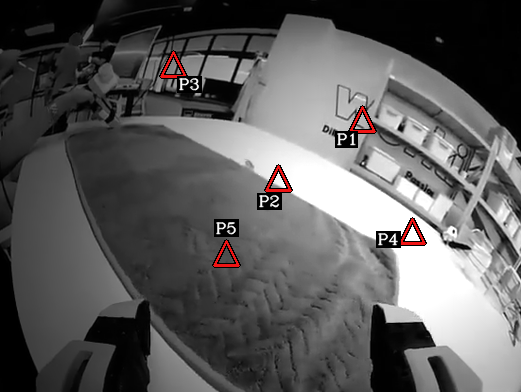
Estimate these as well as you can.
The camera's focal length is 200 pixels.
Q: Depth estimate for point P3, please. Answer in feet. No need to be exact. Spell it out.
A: Thirteen feet.
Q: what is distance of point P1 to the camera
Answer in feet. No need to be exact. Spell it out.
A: Eight feet.
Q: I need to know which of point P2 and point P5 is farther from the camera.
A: Point P2.
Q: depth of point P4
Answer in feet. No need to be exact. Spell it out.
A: Two feet.
